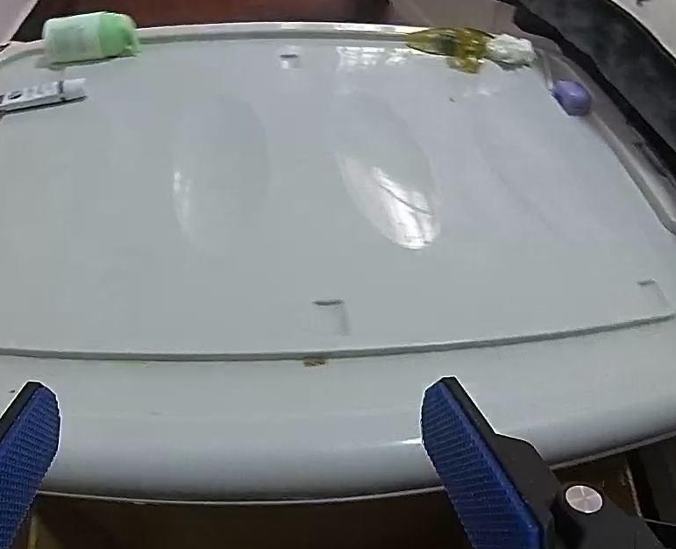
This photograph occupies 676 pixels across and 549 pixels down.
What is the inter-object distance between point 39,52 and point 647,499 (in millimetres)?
806

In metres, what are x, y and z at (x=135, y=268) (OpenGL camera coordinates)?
(-0.117, 0.003, -0.297)

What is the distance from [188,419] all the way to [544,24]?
593 millimetres

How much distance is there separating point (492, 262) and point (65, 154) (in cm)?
31.2

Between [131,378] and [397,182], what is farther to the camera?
[397,182]

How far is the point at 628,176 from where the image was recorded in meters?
0.42

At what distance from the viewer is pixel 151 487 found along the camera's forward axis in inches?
8.64

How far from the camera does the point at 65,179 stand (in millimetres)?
342

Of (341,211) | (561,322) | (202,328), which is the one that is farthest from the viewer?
(341,211)

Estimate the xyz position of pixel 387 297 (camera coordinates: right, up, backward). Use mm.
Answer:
(28, -13, -304)

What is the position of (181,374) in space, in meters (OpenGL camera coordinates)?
(-0.077, -0.051, -0.258)

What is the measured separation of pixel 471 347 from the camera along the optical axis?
28.9 centimetres

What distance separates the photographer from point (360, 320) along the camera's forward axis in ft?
0.96

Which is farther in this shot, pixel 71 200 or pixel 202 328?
pixel 71 200

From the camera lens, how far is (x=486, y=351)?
288mm

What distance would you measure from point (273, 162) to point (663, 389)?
302mm

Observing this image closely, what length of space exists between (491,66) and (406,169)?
212 mm

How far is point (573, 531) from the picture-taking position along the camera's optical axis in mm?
71

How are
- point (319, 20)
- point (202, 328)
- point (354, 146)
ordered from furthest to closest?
point (319, 20), point (354, 146), point (202, 328)

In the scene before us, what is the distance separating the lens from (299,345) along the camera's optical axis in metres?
0.28

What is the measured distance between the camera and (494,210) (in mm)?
364

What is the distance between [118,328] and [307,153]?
0.622ft

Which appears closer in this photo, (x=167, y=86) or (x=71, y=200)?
(x=71, y=200)
